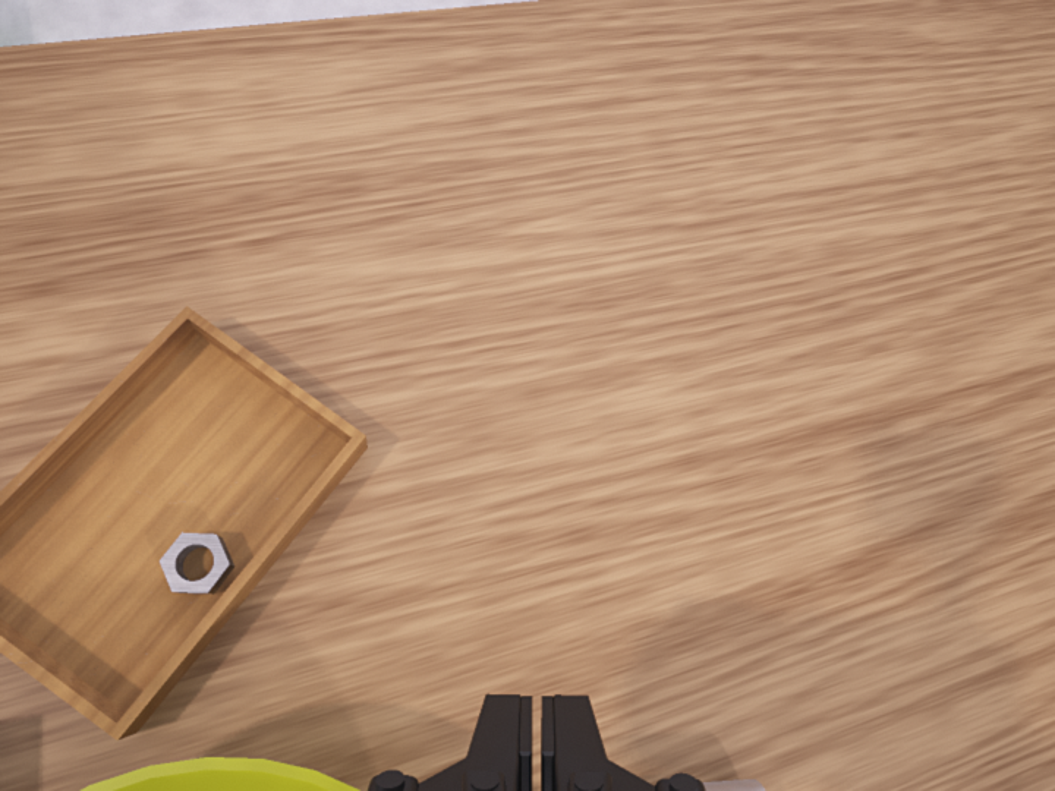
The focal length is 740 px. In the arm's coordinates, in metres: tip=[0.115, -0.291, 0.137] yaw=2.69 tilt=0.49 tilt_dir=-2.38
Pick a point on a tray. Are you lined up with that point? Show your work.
Tray: pixel (144, 491)
Spot straight below the gripper: (473, 687)
Offset right in the picture ~ -0.119 m
Offset up in the picture ~ 0.064 m
Picture right, in the arm's axes = (cos(yaw), sin(yaw)) = (cos(2.69), sin(2.69)) = (-0.900, 0.436)
Picture up, in the arm's axes = (-sin(yaw), cos(yaw)) = (-0.436, -0.900)
Move = offset right * picture right + offset up * picture up = -0.119 * (-0.900, 0.436) + 0.064 * (-0.436, -0.900) = (0.079, -0.109) m
Goal = tip + move = (0.115, -0.291) + (0.079, -0.109) = (0.194, -0.400) m
Length of the move = sqrt(0.079**2 + (-0.109)**2) = 0.135 m
Lined up (within 0.02 m)? 0.135 >= 0.02, so no
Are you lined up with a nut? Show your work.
Nut: pixel (182, 551)
Spot straight below the gripper: (473, 687)
Offset right in the picture ~ -0.101 m
Offset up in the picture ~ 0.044 m
Picture right, in the arm's axes = (cos(yaw), sin(yaw)) = (cos(2.69), sin(2.69)) = (-0.900, 0.436)
Picture up, in the arm's axes = (-sin(yaw), cos(yaw)) = (-0.436, -0.900)
Move = offset right * picture right + offset up * picture up = -0.101 * (-0.900, 0.436) + 0.044 * (-0.436, -0.900) = (0.072, -0.084) m
Goal = tip + move = (0.115, -0.291) + (0.072, -0.084) = (0.187, -0.375) m
Length of the move = sqrt(0.072**2 + (-0.084)**2) = 0.111 m
Lined up (within 0.02 m)? 0.111 >= 0.02, so no
